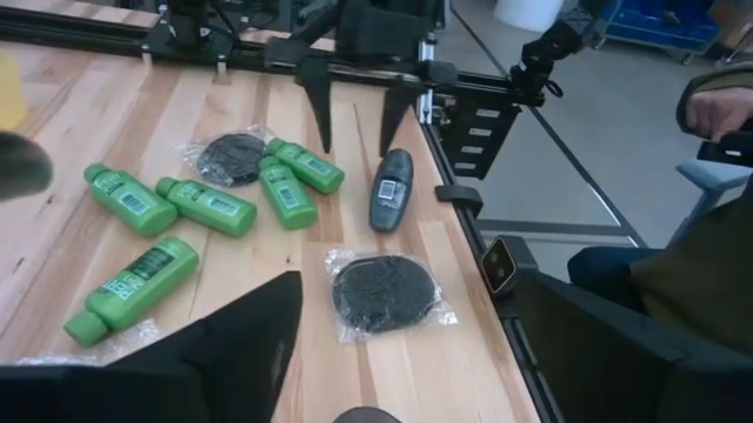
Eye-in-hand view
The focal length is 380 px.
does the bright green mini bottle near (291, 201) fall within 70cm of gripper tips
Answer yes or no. Yes.
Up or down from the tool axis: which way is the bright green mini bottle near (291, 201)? Down.
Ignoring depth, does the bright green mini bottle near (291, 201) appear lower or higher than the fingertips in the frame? Higher.
